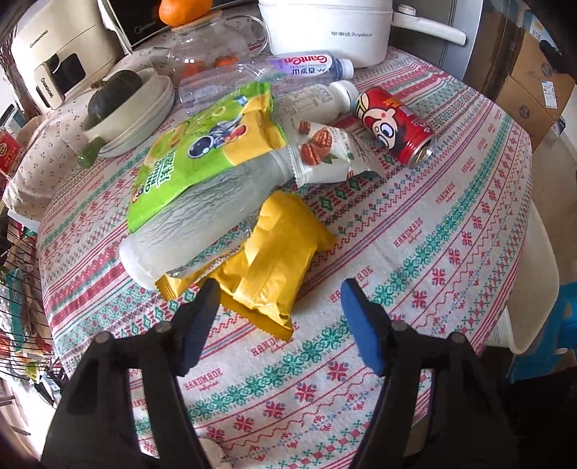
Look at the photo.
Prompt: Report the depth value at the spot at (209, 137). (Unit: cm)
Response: Roughly 15.8cm from the viewpoint.

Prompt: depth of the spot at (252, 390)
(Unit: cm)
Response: It's roughly 13.2cm from the lens.

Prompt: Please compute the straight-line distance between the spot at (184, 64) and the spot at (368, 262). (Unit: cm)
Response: Straight line: 36.8cm.

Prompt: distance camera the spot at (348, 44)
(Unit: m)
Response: It's roughly 0.221m from the lens.

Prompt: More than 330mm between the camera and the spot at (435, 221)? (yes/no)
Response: no

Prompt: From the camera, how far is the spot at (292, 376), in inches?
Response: Approximately 5.3in.

